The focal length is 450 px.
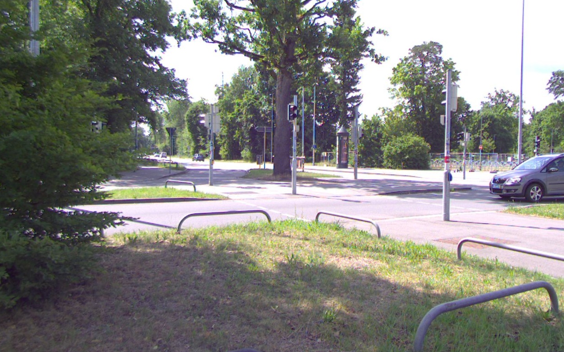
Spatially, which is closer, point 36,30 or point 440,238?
point 36,30

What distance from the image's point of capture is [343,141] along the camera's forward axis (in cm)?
5753

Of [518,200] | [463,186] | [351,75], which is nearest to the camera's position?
[518,200]

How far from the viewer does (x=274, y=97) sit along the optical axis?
24640 millimetres

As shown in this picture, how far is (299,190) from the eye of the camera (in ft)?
54.5

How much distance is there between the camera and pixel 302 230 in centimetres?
778

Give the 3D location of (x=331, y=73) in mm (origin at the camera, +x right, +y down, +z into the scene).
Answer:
(7680, -15117, 69054)

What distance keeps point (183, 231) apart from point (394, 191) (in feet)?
39.3

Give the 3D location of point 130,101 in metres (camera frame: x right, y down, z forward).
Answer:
(-10.08, -4.76, 30.09)

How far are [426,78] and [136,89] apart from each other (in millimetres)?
57998

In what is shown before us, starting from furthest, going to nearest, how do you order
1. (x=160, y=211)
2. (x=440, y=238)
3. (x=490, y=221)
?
(x=160, y=211)
(x=490, y=221)
(x=440, y=238)

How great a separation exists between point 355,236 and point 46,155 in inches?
200

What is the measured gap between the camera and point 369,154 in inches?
2326

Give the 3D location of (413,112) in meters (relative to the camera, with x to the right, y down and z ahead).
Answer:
(23.08, -10.72, 78.87)

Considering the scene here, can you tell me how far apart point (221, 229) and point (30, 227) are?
4.03m

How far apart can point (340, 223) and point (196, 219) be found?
312 centimetres

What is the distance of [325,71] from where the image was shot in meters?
72.7

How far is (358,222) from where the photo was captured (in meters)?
9.93

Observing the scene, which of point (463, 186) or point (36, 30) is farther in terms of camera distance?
point (463, 186)

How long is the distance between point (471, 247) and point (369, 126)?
54.5 metres

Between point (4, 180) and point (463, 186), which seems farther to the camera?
point (463, 186)

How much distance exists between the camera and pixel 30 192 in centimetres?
398

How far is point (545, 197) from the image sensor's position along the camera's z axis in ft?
51.5
